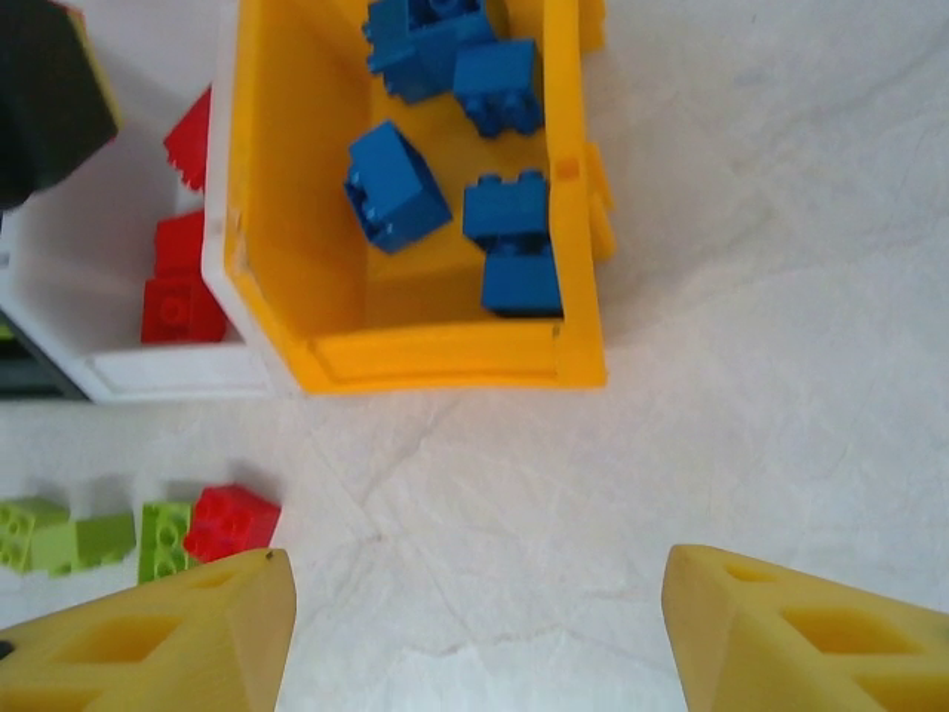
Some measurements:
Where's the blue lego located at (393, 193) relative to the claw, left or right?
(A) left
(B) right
A

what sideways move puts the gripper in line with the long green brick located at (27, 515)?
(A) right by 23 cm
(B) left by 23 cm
B

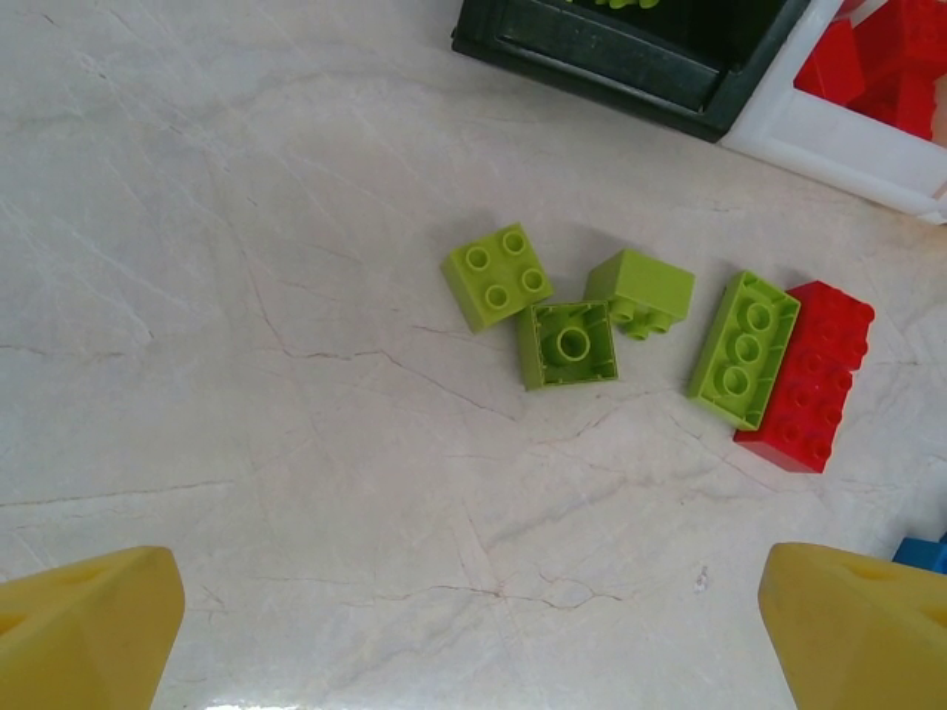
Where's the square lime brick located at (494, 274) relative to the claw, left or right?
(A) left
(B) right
B

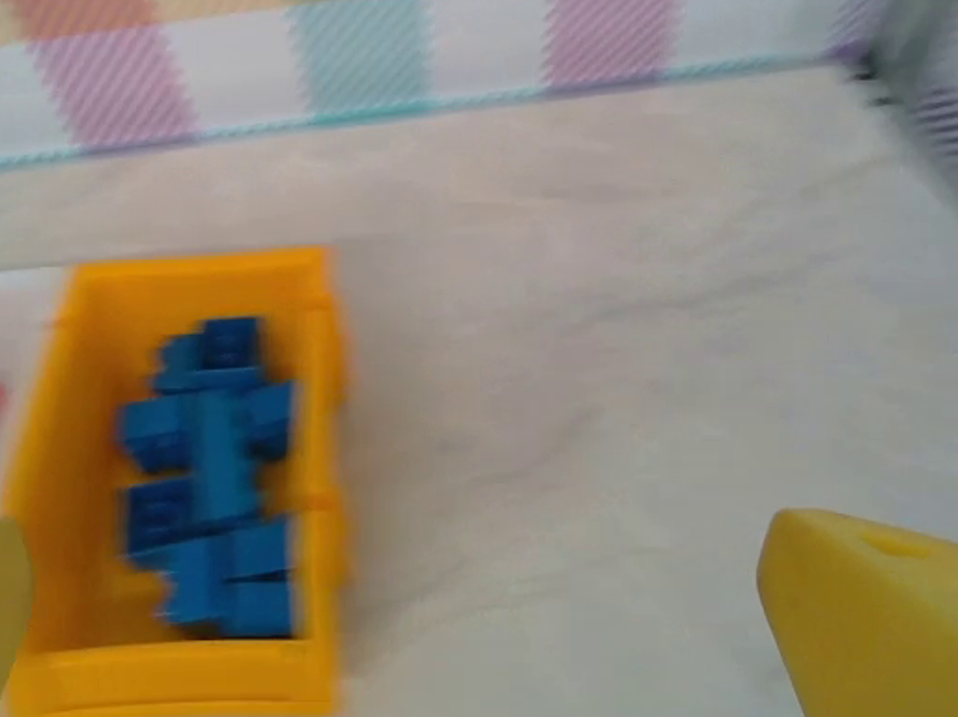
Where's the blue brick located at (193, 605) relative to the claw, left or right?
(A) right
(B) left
B

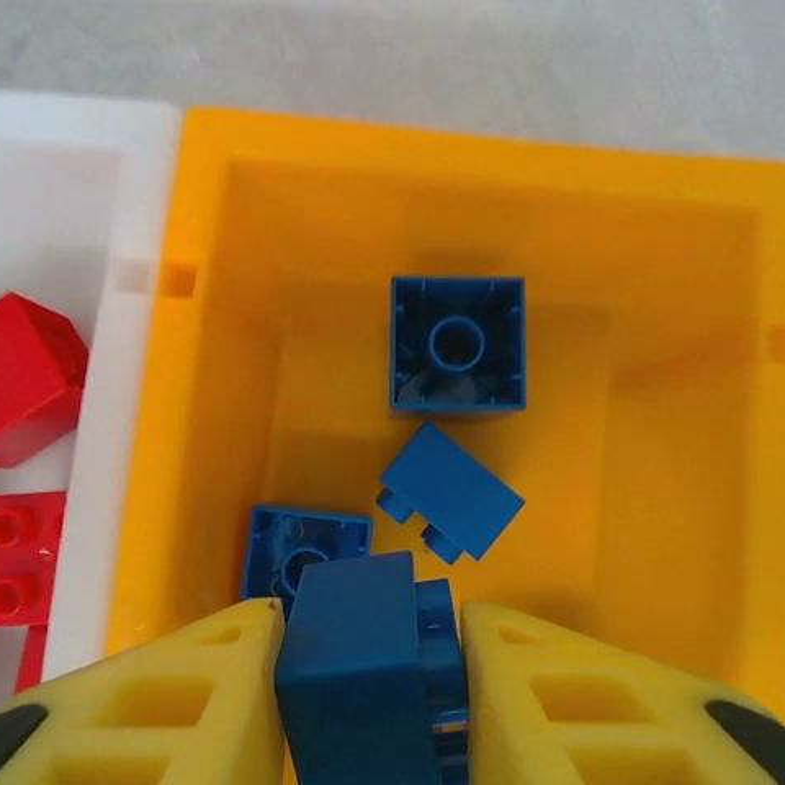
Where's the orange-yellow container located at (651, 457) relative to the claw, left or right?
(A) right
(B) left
A

